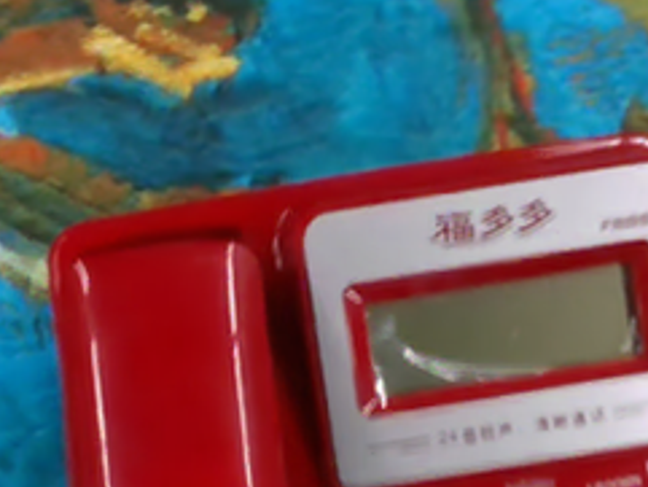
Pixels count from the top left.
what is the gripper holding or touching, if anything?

nothing visible, no gripper in view

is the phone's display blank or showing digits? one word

blank

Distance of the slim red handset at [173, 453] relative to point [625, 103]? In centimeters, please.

Somewhere around 18.7 cm.

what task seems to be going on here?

not clear, maybe approaching a phone

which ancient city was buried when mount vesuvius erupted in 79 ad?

pompeii

